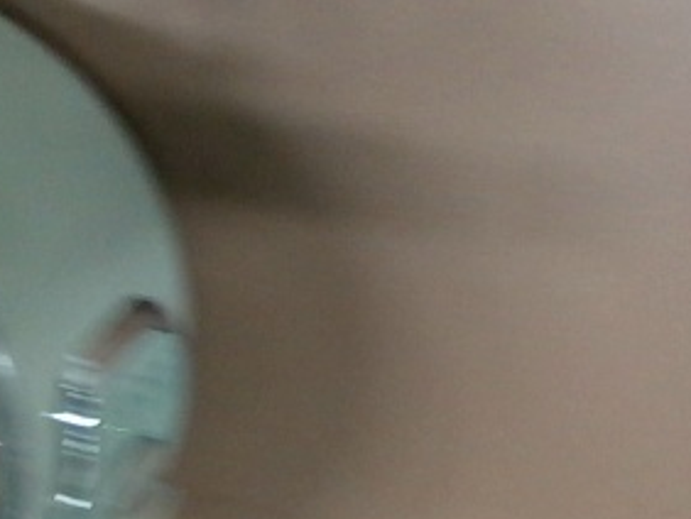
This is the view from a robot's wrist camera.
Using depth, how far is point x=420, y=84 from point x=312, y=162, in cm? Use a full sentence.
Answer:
The straight-line distance between point x=420, y=84 and point x=312, y=162 is 5.3 cm.
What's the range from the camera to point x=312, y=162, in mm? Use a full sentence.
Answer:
Point x=312, y=162 appears at a camera distance of 371 mm.
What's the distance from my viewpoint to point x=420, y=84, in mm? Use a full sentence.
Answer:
The camera sees point x=420, y=84 at a depth of 351 mm.
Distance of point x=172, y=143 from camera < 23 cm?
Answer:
no
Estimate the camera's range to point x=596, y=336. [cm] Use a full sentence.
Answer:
The z-distance from the camera to point x=596, y=336 is 37.0 cm.
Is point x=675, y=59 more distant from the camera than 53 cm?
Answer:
no
